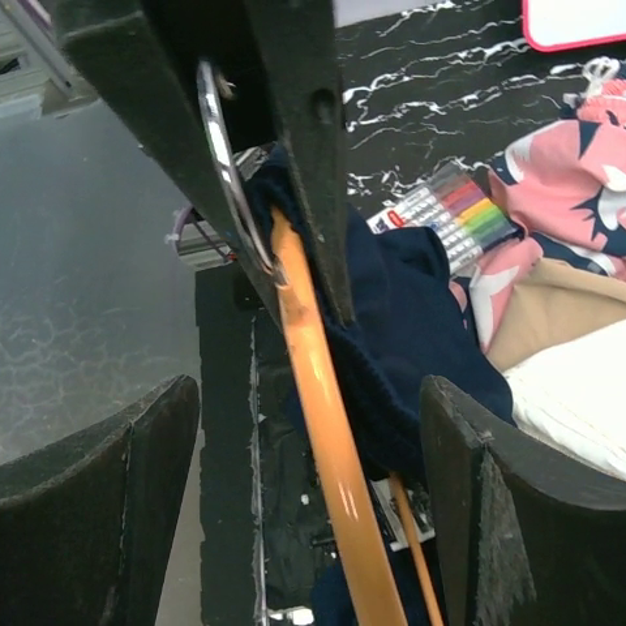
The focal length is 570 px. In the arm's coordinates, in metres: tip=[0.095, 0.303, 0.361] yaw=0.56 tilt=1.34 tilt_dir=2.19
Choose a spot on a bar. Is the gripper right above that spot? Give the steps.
Bar: at (324, 431)
Spot straight below the gripper: (307, 387)
Error right in the image ≈ 0.004 m
Error up in the image ≈ -0.011 m
Image right, in the arm's axes = (cos(yaw), sin(yaw)) = (cos(0.56), sin(0.56)) = (0.847, 0.531)
Image up, in the arm's axes = (-sin(yaw), cos(yaw)) = (-0.531, 0.847)
Move = error right × image right + error up × image up = 0.004 × (0.847, 0.531) + (-0.011) × (-0.531, 0.847) = (0.009, -0.007) m
New position = tip + move = (0.095, 0.303) + (0.009, -0.007) = (0.104, 0.296) m
Distance to move = √(0.009² + (-0.007)²) = 0.011 m
Lined up (within 0.02 m)? 0.011 < 0.02, so yes
